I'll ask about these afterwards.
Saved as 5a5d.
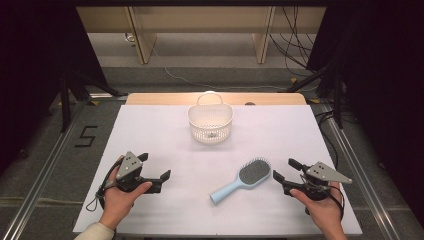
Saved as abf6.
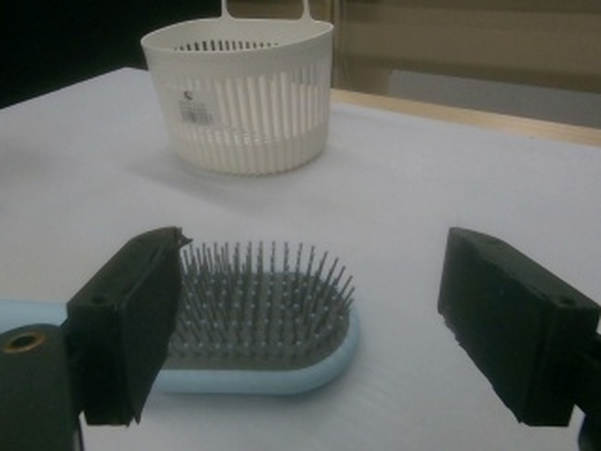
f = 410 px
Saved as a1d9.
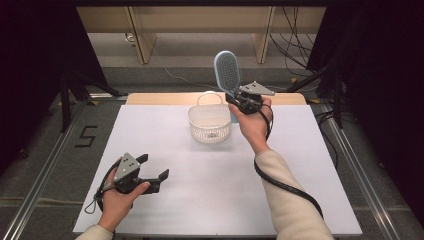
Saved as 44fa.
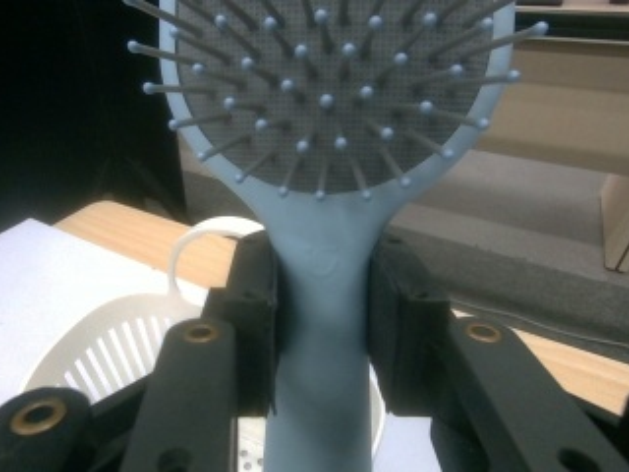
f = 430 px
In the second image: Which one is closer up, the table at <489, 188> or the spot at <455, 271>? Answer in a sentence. Of the table at <489, 188> and the spot at <455, 271>, the shallower in depth is the spot at <455, 271>.
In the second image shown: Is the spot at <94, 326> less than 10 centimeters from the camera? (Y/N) Y
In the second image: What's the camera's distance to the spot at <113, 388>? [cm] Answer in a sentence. Measured from the camera, the spot at <113, 388> is 6.6 centimeters away.
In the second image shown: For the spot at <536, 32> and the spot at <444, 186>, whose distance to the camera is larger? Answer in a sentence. Seen from the camera, of the spot at <536, 32> and the spot at <444, 186> the further one is the spot at <536, 32>.
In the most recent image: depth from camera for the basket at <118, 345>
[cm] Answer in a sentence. The distance between the lens and the basket at <118, 345> is 23.7 centimeters.
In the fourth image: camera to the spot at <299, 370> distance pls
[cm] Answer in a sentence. Measured from the camera, the spot at <299, 370> is 9.2 centimeters away.
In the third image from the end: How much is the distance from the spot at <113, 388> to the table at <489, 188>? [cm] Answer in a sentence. Measured point to point, the spot at <113, 388> and the table at <489, 188> are 30.4 centimeters apart.
